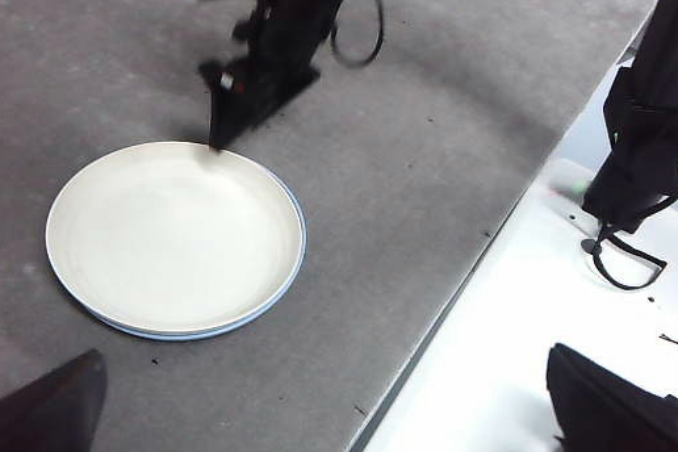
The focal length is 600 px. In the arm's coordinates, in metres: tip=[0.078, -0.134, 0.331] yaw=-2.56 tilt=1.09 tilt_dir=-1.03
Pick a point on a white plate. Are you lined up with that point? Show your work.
White plate: at (175, 239)
Where the gripper would land if it went straight down: below the picture
Gap right in the picture ~ -0.113 m
Gap up in the picture ~ 0.276 m
Picture right, in the arm's axes = (cos(yaw), sin(yaw)) = (cos(-2.56), sin(-2.56)) = (-0.836, -0.549)
Picture up, in the arm's axes = (-sin(yaw), cos(yaw)) = (0.549, -0.836)
Move = gap right * picture right + gap up * picture up = -0.113 * (-0.836, -0.549) + 0.276 * (0.549, -0.836) = (0.246, -0.169) m
Goal = tip + move = (0.078, -0.134) + (0.246, -0.169) = (0.324, -0.303) m
Distance to move = sqrt(0.246**2 + (-0.169)**2) = 0.298 m
Lined up (within 0.02 m)? 0.298 >= 0.02, so no
